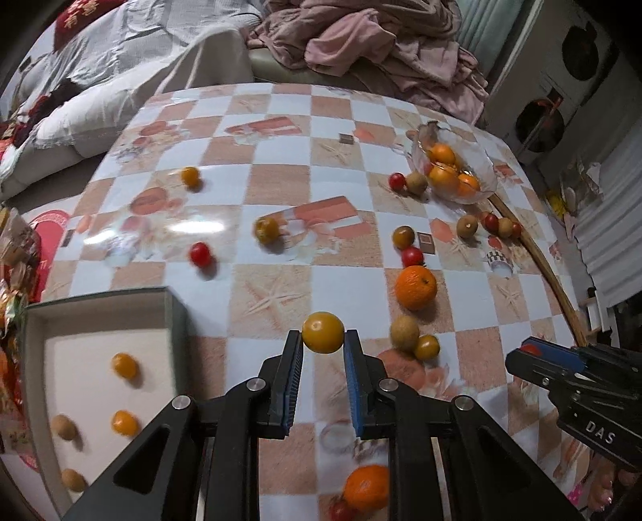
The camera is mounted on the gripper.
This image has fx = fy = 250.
What's the spatial distance between the table near <280, 280> and the point at <352, 100>?
a. 17.6 centimeters b. 33.9 centimeters
Answer: b
Checking: how far is the table near <280, 280> from my camera right now?
a. 20.0 centimeters b. 12.9 centimeters
Answer: a
Okay, the point at <481, 143> versus the point at <354, 475>: which one's closer to the camera?
a. the point at <354, 475> b. the point at <481, 143>
Answer: a
